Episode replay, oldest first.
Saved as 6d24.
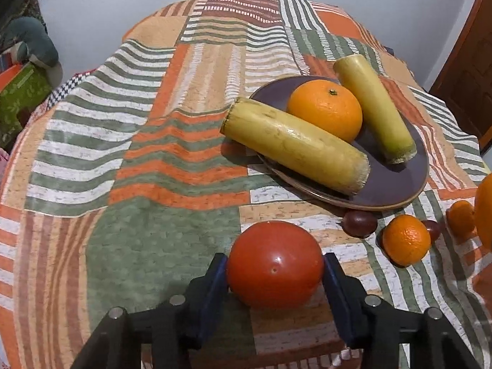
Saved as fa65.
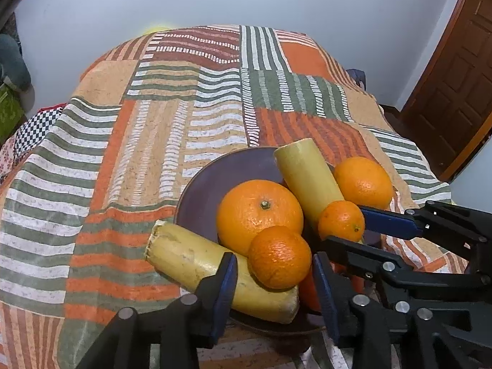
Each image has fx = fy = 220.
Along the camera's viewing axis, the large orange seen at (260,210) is 15 cm out.
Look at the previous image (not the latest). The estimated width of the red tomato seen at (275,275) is 5 cm.
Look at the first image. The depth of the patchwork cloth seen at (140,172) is 15 cm.
